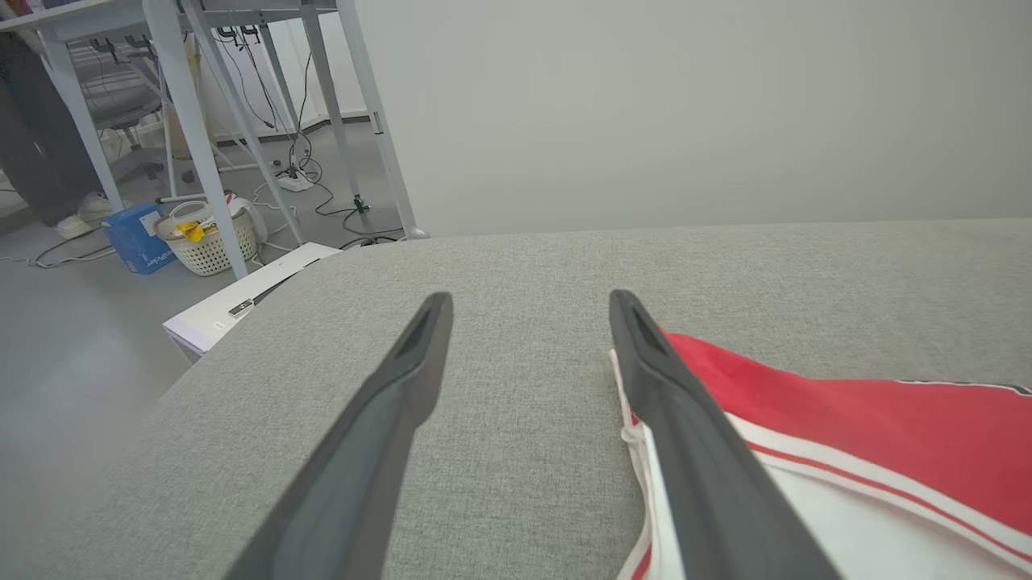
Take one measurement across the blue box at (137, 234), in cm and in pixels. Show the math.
Real span ~ 20.7 cm
Edges: (126, 209), (153, 270)
Span in pixels = sqrt((153 - 126)**2 + (270 - 209)**2) = 67 px
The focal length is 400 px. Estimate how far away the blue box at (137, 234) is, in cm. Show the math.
Depth = focal length * real span / span in pixels = 400 * 20.7 / 67 = 123.6 cm
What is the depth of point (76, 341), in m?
1.05
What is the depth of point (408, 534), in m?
0.18
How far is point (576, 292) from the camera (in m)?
0.31
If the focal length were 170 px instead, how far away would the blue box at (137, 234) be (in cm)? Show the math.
Depth = focal length * real span / span in pixels = 170 * 20.7 / 67 = 52.5 cm
